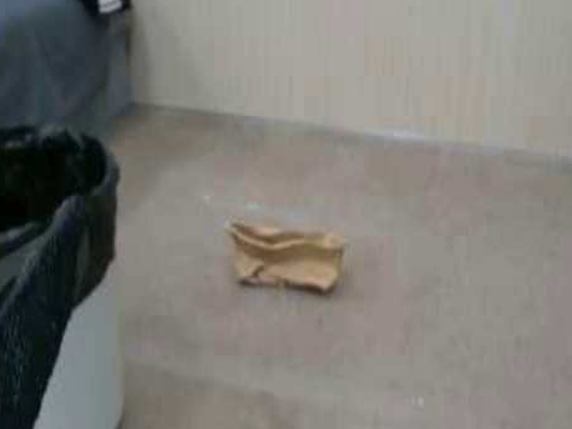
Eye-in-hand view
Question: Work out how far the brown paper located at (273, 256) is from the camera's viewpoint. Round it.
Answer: Depth: 102 cm.

